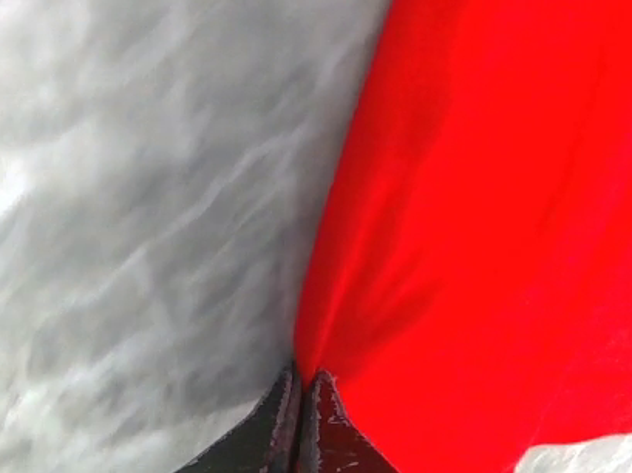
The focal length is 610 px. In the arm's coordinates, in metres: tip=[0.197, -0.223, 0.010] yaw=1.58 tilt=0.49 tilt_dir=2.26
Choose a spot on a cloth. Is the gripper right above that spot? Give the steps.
Cloth: pixel (572, 243)
Going straight down, the gripper lands at: (304, 375)
Error right in the image ~ 0.071 m
Error up in the image ~ 0.025 m
Image right, in the arm's axes = (cos(yaw), sin(yaw)) = (cos(1.58), sin(1.58)) = (-0.009, 1.000)
Image up, in the arm's axes = (-sin(yaw), cos(yaw)) = (-1.000, -0.009)
Move = error right * image right + error up * image up = 0.071 * (-0.009, 1.000) + 0.025 * (-1.000, -0.009) = (-0.026, 0.071) m
Target = tip + move = (0.197, -0.223) + (-0.026, 0.071) = (0.171, -0.152) m
Length of the move = sqrt((-0.026)**2 + 0.071**2) = 0.076 m
Lined up (within 0.02 m)? 0.076 >= 0.02, so no
